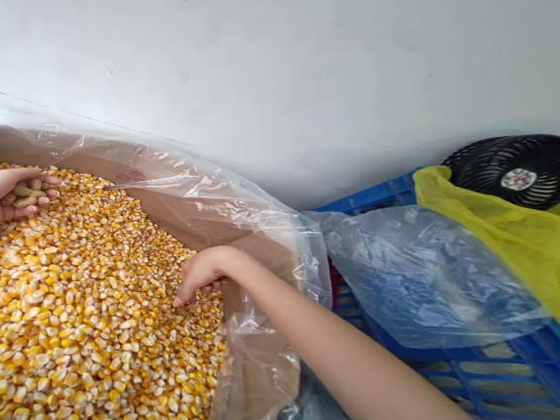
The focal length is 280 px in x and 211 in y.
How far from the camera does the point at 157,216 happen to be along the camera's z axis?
1.469 ft

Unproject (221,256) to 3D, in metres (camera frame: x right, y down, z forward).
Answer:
(-0.055, 0.066, 0.319)

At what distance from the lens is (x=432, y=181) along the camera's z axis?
0.45 meters

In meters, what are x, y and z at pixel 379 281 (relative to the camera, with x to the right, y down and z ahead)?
(0.107, 0.117, 0.463)

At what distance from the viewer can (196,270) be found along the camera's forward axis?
1.082 ft

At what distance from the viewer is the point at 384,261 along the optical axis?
477 millimetres

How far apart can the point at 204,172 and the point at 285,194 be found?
219 mm

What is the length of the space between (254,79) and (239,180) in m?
0.25

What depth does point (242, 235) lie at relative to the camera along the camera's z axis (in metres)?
0.48

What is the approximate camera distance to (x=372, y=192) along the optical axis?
559 millimetres

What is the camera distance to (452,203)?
459mm

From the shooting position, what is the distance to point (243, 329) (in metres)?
0.35

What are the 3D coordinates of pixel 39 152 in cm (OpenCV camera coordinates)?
(-25.0, -9.0, 24.8)

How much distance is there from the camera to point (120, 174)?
1.212ft
